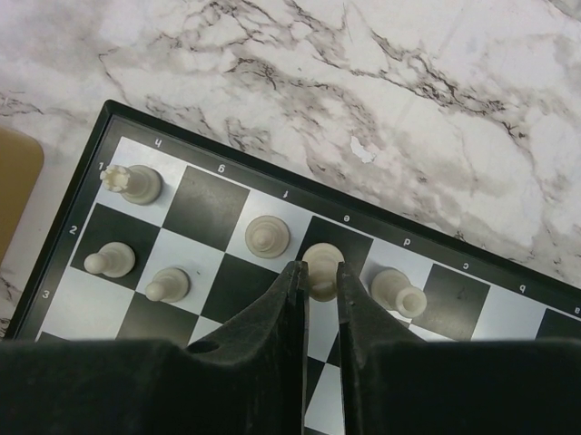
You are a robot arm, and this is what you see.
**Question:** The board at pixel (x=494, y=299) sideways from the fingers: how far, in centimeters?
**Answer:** right 8.3 cm

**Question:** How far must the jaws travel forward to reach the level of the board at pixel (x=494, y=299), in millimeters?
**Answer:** ~14 mm

